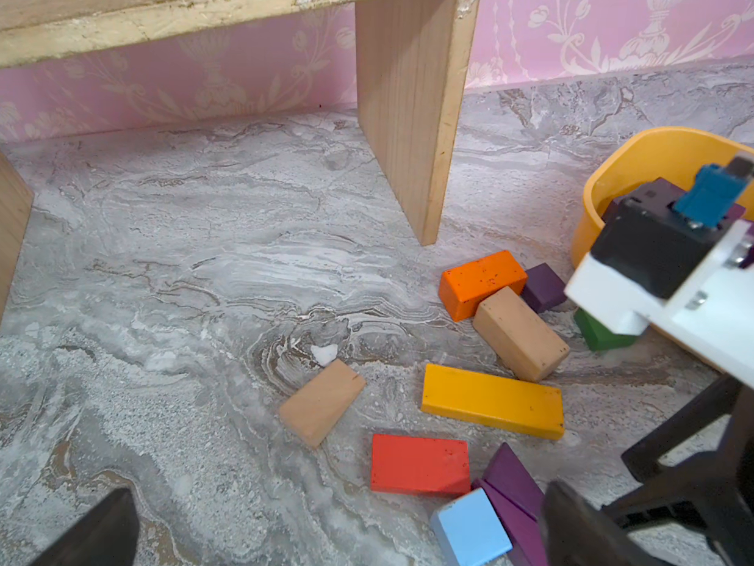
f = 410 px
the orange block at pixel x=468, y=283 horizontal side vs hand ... Right.
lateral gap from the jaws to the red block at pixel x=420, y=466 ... 1.9 in right.
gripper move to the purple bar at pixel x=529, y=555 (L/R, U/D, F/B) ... 3.9 in right, 5.2 in down, 2.6 in forward.
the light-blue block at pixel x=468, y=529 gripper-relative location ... 2.7 in right, 5.0 in down, 3.0 in forward.
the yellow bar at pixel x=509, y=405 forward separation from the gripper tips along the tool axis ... 5.6 in.
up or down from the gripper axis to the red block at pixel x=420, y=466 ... Down.
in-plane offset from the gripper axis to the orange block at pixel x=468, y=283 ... 3.9 in right, 2.5 in down.
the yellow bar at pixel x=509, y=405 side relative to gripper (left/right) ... Right.
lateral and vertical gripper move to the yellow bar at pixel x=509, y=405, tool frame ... 4.4 in right, 4.3 in down.
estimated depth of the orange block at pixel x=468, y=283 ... 12.4 in.
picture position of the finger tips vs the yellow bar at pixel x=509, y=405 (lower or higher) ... Lower.
